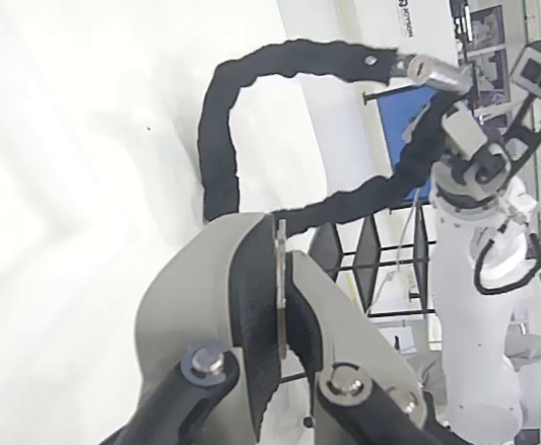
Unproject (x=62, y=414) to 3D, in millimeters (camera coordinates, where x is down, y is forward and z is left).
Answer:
(107, 264, 116)

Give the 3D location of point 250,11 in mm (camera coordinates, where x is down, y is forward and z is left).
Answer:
(-267, 626, 25)

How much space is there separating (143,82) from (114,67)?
35mm

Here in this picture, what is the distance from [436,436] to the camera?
81mm

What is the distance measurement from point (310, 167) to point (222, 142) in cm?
36.0

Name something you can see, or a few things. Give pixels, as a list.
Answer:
- key [278,243]

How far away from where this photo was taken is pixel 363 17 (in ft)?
14.022

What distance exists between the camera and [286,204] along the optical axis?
2.166ft

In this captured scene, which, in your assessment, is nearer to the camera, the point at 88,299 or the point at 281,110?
the point at 88,299

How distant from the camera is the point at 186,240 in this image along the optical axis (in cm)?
41.3

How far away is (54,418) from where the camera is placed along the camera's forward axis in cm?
25.9

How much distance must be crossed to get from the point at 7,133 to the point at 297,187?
1.580 ft

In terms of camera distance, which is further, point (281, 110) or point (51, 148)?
point (281, 110)

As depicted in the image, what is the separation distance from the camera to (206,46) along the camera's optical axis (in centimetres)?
49.8

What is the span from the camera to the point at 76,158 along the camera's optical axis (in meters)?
0.309

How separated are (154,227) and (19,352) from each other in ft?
0.490

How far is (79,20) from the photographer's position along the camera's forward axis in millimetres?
330
